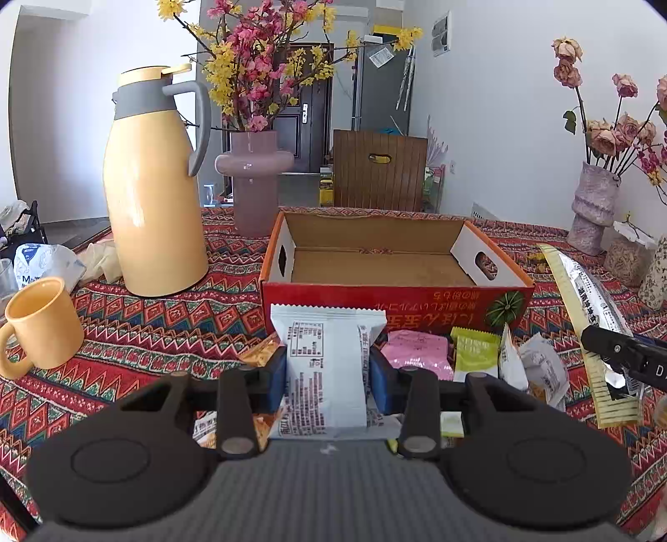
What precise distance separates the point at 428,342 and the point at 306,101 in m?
4.753

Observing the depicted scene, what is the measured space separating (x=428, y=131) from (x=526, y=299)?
236.0cm

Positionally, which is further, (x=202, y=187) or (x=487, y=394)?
(x=202, y=187)

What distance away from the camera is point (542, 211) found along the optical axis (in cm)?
100.6

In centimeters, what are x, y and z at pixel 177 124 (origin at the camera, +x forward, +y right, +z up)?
(32.6, -19.2, 19.4)

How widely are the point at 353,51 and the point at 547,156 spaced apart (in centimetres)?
94.2

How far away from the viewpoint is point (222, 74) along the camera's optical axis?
343 mm

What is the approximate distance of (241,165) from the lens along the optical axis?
502 millimetres

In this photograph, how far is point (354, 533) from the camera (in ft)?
0.119

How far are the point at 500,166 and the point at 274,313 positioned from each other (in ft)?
5.044

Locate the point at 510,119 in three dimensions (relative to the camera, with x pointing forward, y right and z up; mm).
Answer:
(1144, 848, 745)

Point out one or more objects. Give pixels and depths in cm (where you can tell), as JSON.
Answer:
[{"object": "white snack packet", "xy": [327, 355], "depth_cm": 13.5}, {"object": "yellow mug", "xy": [41, 324]}, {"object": "open red cardboard box", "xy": [391, 298], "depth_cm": 31.3}, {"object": "pink vase", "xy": [254, 180], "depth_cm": 53.3}, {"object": "yellow thermos", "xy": [154, 196], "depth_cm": 32.9}]

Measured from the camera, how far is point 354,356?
135 millimetres

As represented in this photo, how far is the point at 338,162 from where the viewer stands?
1.212 m

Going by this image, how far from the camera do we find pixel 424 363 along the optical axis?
256 mm

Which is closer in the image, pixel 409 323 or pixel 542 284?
pixel 409 323

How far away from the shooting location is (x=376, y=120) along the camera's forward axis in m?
2.786

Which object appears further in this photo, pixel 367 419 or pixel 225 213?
pixel 225 213
